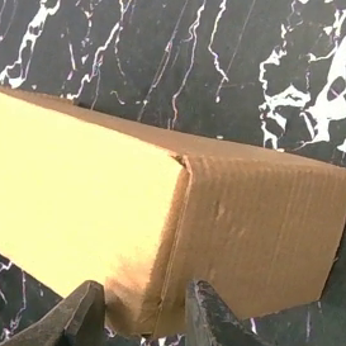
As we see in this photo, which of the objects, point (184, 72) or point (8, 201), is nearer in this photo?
point (8, 201)

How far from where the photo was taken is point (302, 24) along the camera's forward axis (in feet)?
0.75

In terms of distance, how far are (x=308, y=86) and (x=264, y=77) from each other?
22mm

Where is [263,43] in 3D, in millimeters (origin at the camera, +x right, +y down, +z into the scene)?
(38, -55, 241)

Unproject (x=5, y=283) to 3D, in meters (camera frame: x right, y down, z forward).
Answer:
(-0.113, 0.075, 0.366)

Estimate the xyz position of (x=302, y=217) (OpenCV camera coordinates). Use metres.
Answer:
(0.044, 0.015, 0.185)

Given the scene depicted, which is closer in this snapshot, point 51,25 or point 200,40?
point 200,40

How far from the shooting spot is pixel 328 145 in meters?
0.21

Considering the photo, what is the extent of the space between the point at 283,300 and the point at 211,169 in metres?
0.07

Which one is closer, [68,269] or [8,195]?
[68,269]

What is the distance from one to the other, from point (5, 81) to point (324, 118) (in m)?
0.25

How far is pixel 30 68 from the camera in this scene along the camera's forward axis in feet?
1.20

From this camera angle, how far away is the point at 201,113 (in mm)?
261

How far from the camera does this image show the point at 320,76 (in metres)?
0.22

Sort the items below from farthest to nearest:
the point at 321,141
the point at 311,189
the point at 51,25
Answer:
the point at 51,25, the point at 321,141, the point at 311,189

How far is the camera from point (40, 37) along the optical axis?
1.187 ft

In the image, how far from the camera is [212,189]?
149 millimetres

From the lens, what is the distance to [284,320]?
219 mm

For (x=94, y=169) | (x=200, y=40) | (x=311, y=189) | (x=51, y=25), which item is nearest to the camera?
(x=94, y=169)

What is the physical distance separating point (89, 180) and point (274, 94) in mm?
106

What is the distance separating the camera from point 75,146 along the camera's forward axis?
6.57 inches

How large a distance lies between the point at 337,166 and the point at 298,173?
3.2cm
